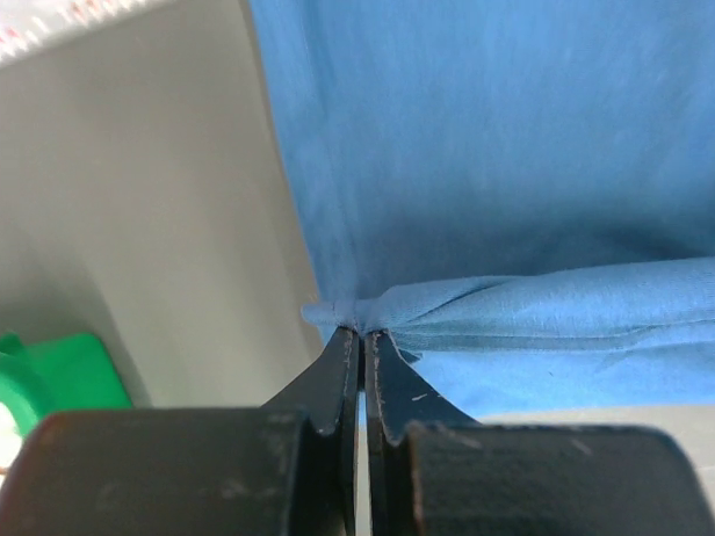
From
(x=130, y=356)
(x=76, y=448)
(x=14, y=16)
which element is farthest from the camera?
(x=130, y=356)

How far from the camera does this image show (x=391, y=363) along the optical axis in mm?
102

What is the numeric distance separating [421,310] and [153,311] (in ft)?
0.465

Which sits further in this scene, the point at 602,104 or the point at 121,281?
the point at 121,281

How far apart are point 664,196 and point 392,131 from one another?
109 mm

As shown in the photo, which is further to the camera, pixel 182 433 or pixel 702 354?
pixel 702 354

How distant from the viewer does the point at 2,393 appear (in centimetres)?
16.7

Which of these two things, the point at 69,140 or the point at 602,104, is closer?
the point at 602,104

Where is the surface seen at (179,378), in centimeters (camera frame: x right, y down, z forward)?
(-9.1, 5.6, 22.9)

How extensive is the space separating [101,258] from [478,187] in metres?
0.175

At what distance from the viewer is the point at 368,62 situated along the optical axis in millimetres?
172

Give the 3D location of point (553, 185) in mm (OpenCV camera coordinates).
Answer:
(77, -33, 178)

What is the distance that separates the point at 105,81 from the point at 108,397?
0.146 metres

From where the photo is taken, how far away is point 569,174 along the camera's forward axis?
0.176m

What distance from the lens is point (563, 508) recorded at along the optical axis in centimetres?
2.9

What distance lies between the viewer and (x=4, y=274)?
0.729 feet

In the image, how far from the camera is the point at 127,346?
0.227 metres

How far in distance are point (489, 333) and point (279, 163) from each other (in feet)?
0.354

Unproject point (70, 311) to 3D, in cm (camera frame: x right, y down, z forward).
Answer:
(-14.3, 2.2, 22.5)

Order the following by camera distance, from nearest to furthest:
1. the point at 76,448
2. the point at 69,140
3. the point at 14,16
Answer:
1. the point at 76,448
2. the point at 14,16
3. the point at 69,140

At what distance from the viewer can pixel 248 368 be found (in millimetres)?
222

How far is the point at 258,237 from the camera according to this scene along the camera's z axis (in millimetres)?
201

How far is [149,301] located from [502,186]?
16.9 cm
